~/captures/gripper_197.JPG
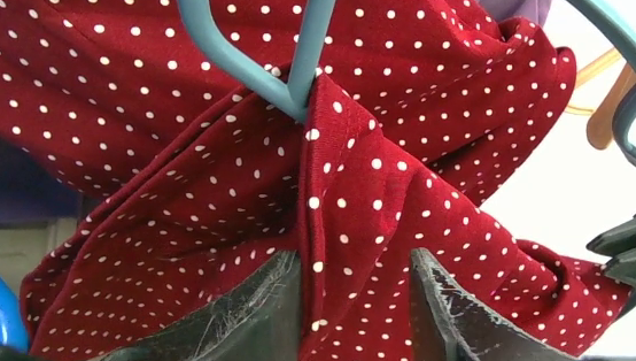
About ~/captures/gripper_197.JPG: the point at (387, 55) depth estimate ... 20 cm
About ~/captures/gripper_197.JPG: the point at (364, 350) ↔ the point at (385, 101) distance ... 11 cm
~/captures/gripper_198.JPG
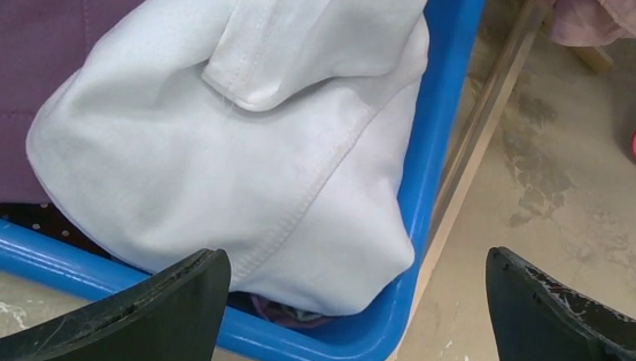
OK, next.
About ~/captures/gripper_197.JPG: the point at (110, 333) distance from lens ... 22 cm
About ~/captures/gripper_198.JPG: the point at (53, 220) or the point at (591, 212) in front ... the point at (53, 220)
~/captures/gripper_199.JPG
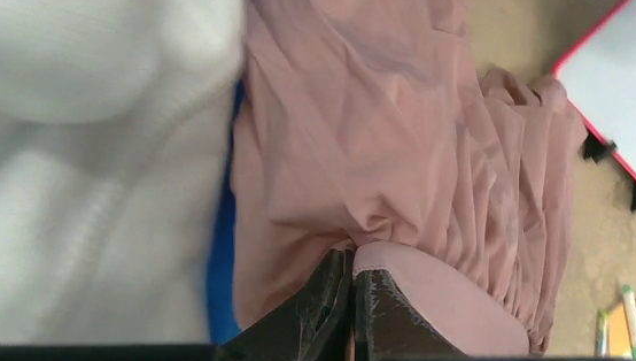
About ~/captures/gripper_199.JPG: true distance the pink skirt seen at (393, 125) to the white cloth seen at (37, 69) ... 10 cm
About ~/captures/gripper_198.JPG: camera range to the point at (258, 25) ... 24 cm
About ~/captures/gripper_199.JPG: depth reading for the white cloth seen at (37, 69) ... 13 cm
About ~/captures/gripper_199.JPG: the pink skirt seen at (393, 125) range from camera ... 16 cm
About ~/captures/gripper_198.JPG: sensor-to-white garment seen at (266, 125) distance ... 25 cm
